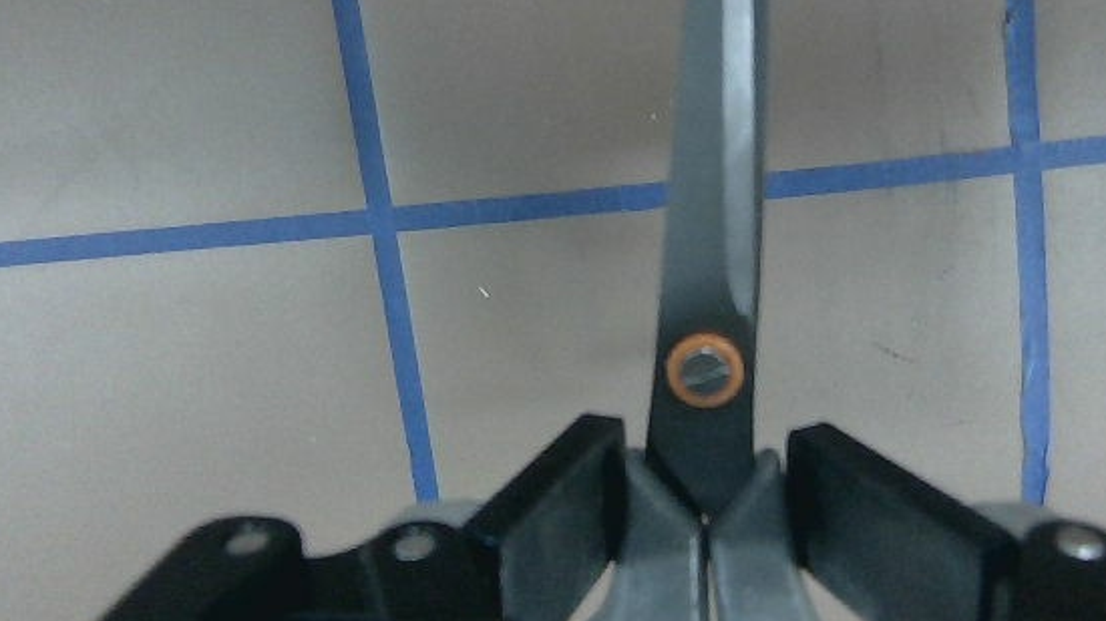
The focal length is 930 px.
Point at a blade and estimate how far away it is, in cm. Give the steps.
Location: (698, 435)
Edge pixels: (676, 123), (762, 126)
Apparent size = √((762 - 676)² + (126 - 123)²) = 86 px
Actual size ≈ 1.3 cm
Depth = focal length · actual size / apparent size = 930 · 1.3 / 86 = 14.1 cm
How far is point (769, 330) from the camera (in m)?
0.340
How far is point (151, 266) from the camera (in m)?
0.348
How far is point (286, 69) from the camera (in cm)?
33.5
